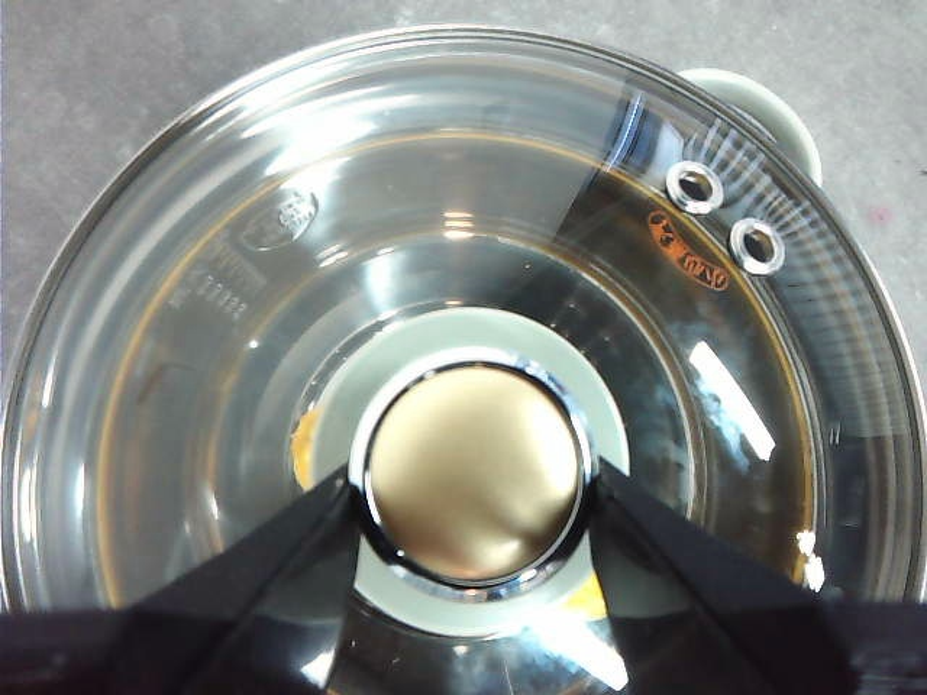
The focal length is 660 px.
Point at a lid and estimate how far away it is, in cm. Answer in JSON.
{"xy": [397, 199], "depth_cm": 17.1}
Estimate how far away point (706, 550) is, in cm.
9.2
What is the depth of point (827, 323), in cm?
16.4
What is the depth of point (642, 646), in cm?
9.9
